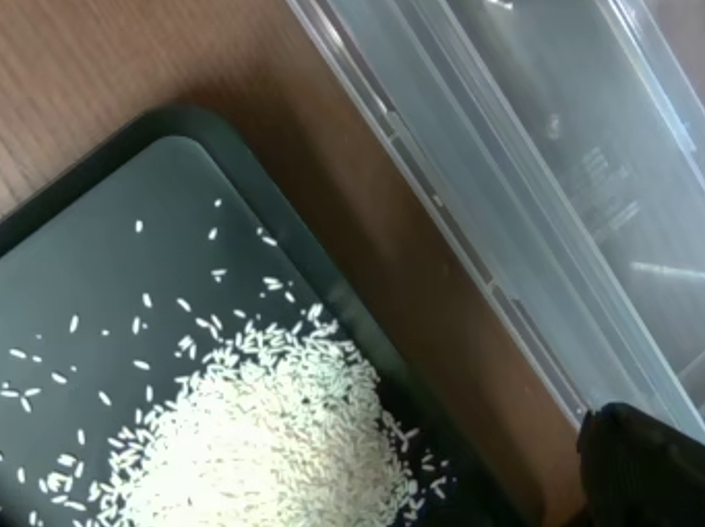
Operator: what's the side-to-side gap from the fingers to the black tray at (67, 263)
Robot: 0.089 m to the left
Operator: Along the tool's pointing axis, how far past the tip is the black tray?
Robot: 0.168 m
